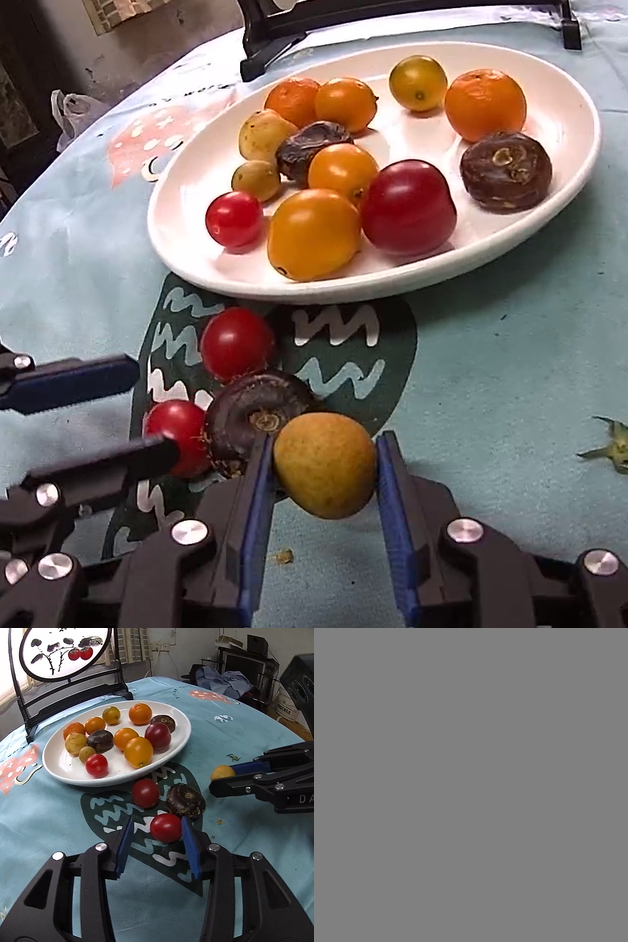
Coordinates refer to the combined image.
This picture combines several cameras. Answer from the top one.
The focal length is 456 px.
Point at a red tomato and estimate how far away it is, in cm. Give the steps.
Location: (236, 342)
Endpoints: (202, 356), (270, 329)
Size in pixels = sqrt((270 - 202)**2 + (356 - 329)**2) = 73 px
Physical size ~ 3.0 cm
Depth = focal length * physical size / size in pixels = 456 * 3.0 / 73 = 18.7 cm
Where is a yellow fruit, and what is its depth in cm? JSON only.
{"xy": [325, 463], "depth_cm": 10.5}
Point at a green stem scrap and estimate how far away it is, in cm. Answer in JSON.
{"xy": [616, 444], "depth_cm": 11.9}
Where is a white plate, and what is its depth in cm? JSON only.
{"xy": [571, 100], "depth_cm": 19.8}
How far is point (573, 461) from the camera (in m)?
0.123
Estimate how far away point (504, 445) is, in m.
0.136
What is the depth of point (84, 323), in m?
0.255
